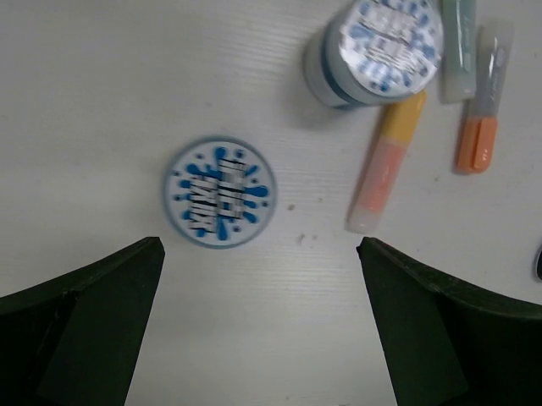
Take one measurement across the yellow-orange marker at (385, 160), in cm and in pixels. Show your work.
Real span ~ 2.3 cm
Edges: (373, 156), (400, 166)
Apparent span = sqrt((400 - 373)**2 + (166 - 156)**2) = 29 px
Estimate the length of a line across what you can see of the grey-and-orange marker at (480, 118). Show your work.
Real span ~ 12.4 cm
Edges: (470, 173), (499, 19)
Apparent span = sqrt((499 - 470)**2 + (173 - 19)**2) = 157 px
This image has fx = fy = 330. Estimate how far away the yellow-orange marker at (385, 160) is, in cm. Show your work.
Distance from the camera = focal length * real span / apparent span = 330 * 2.3 / 29 = 26.2 cm
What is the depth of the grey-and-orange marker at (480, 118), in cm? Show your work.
Distance from the camera = focal length * real span / apparent span = 330 * 12.4 / 157 = 26.1 cm
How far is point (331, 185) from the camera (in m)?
0.267
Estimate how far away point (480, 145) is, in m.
0.268
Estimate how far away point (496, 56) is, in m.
0.261
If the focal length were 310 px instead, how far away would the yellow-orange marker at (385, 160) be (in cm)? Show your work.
Distance from the camera = focal length * real span / apparent span = 310 * 2.3 / 29 = 24.6 cm
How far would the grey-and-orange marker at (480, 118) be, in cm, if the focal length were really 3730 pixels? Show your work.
Distance from the camera = focal length * real span / apparent span = 3730 * 12.4 / 157 = 294.6 cm
